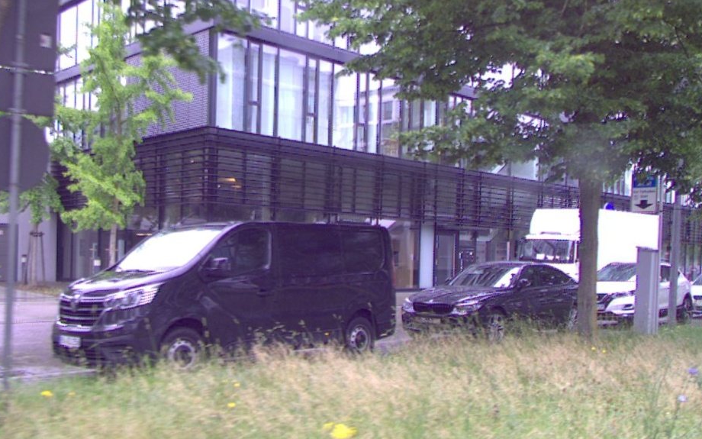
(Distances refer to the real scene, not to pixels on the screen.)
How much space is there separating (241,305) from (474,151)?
11.1 feet

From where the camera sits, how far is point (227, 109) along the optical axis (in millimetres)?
23927

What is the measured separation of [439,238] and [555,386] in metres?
24.3

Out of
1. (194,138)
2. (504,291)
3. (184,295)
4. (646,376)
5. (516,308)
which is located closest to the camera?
(646,376)

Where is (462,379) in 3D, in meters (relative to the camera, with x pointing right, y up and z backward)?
(1.06, -1.49, -7.42)

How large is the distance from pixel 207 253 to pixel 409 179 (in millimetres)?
20341

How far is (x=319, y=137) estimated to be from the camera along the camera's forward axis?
26934 millimetres

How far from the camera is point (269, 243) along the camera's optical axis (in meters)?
9.55

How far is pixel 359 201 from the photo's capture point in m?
27.3

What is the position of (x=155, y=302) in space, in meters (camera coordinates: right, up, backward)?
(-2.20, -0.89, -8.28)

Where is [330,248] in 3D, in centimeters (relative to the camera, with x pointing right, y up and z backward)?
(-30, -39, -1037)

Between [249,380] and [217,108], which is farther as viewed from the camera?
[217,108]

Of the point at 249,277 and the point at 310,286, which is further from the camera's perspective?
the point at 310,286

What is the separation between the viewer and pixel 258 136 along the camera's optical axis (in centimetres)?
2450

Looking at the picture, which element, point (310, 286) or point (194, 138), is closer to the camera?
point (310, 286)

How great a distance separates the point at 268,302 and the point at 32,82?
443 cm

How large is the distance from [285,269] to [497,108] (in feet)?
10.5

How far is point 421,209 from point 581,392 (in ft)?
76.5

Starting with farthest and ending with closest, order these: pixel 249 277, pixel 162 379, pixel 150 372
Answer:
1. pixel 249 277
2. pixel 150 372
3. pixel 162 379

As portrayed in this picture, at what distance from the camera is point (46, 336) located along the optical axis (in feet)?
16.2

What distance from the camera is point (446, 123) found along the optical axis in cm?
912

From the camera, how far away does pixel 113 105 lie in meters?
21.7

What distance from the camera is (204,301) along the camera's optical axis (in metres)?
8.82
